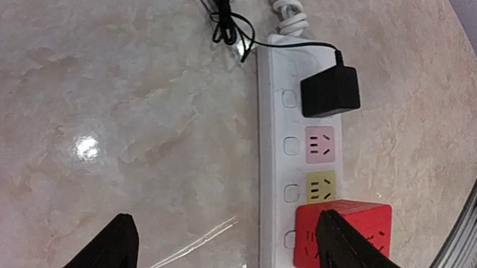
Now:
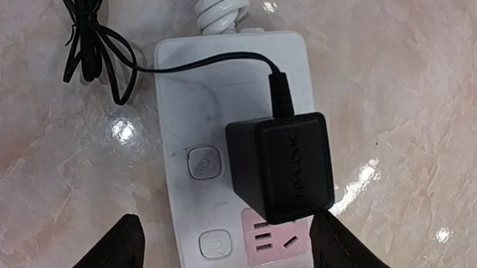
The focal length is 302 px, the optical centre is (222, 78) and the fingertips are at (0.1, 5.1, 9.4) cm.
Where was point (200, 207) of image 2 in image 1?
[286, 122]
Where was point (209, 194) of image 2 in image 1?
[291, 115]
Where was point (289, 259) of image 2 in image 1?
[325, 163]
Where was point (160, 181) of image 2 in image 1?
[252, 114]
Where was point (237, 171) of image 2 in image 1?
[310, 99]
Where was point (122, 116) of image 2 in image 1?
[233, 73]
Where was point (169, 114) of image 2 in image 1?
[275, 69]
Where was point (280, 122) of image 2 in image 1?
[341, 67]
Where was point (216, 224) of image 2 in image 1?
[293, 133]
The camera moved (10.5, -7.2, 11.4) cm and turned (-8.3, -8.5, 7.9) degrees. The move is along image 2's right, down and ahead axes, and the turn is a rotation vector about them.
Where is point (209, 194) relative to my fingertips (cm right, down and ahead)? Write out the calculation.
In image 1: (291, 115)
Lens distortion: small
Corrected for the turn = (291, 115) rotated by (8.3, 8.5, -7.9) degrees = (341, 58)
Shift in y = 58 − 194 = -136 px
Pixels from centre = 58 − 78 = -20 px
Depth = (focal length × move down − pixels from centre × move ahead) / shift = (302 × (-7.2) − (-20) × 11.4) / (-136) = (-2174.4 − (-228)) / (-136) = -1946.4 / (-136) = 14.3 cm
Right of the camera ≈ -0.6 cm
Down from the camera ≈ 5.8 cm
From the fingertips = (right, down, depth) − fingertips = (-0.6, 5.8, 14.3) − (0.1, 5.1, 9.4) = (-0.7, 0.7, 4.9) cm
Would the fingertips close on that exact spot? no
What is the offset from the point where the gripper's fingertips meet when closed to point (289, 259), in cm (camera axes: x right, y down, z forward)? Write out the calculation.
In image 1: (325, 163)
Lens distortion: too large to triangulate
Estimated depth ≈ 13.4 cm
Right of the camera ≈ 3.5 cm
Down from the camera ≈ 9.4 cm
From the fingertips = (right, down, depth) − fingertips = (3.5, 9.4, 13.4) − (0.1, 5.1, 9.4) = (3.4, 4.3, 4.0) cm
Would the fingertips close on that exact spot? no
